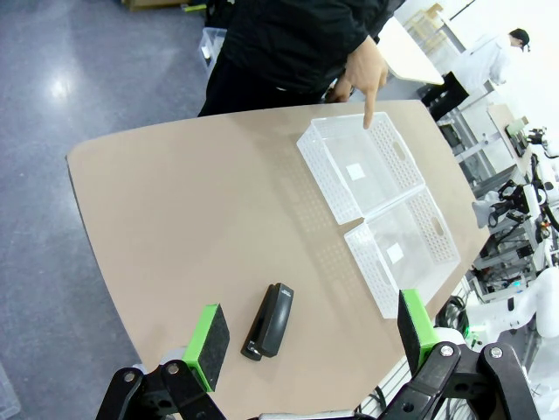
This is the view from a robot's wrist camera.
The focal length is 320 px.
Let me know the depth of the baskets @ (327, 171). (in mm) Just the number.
595

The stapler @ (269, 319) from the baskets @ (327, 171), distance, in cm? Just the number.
30.4

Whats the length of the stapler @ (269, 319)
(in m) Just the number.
0.121

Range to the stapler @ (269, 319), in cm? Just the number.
42.6

